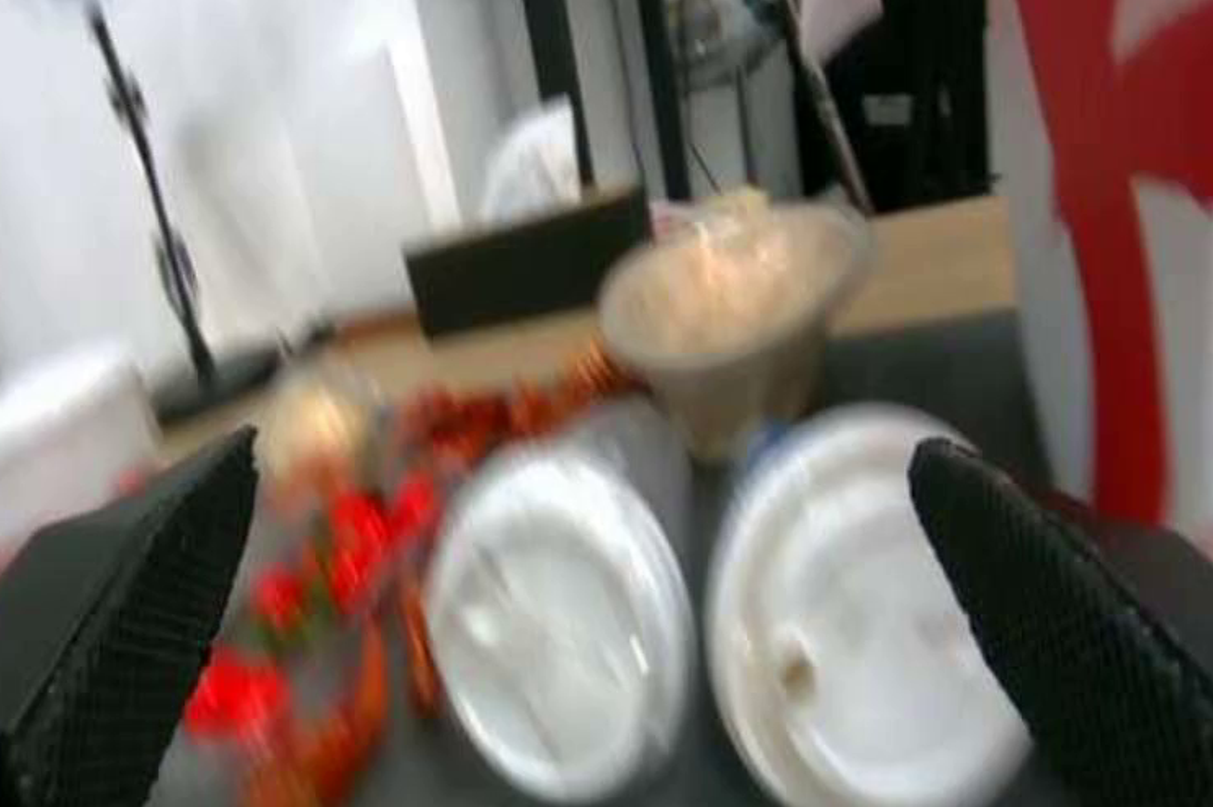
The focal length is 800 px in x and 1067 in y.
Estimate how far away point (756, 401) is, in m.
0.41
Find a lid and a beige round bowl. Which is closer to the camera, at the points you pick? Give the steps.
Lid: at (558, 611), depth ≈ 25.7 cm
Beige round bowl: at (716, 309), depth ≈ 52.8 cm
Compare the depths: 25.7 < 52.8
Closer to the camera: lid
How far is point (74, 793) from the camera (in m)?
0.08
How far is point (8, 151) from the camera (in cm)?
117.5
